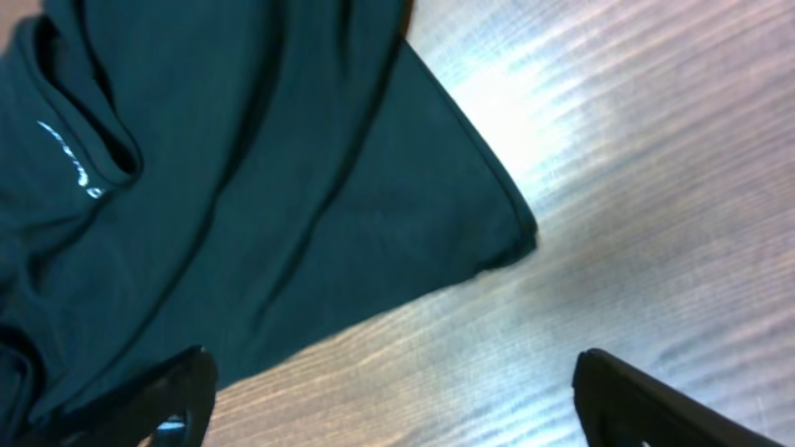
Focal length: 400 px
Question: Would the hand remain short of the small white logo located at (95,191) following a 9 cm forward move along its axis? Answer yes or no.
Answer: yes

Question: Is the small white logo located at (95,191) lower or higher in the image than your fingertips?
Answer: higher

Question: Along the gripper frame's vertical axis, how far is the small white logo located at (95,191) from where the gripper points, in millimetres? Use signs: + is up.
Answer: -31

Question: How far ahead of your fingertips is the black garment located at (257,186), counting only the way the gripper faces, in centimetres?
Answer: 17.6

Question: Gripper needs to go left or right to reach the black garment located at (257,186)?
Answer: left

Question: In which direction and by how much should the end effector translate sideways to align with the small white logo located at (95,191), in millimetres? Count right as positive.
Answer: -222

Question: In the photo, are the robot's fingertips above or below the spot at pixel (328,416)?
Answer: above

